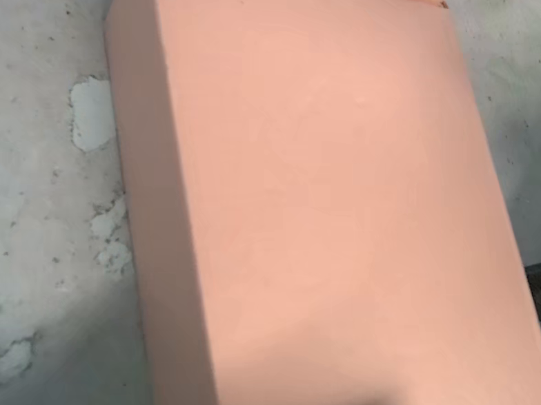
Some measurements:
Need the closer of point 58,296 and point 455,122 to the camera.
Point 58,296, it seems.
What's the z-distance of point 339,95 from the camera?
I'd say 122 millimetres.
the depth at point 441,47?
About 148 millimetres.
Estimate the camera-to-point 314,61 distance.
120 millimetres from the camera.
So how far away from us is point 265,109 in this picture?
It's roughly 109 millimetres from the lens.
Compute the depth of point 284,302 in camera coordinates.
It's roughly 98 millimetres from the lens.
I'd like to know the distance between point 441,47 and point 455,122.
Roughly 25 millimetres in a straight line.
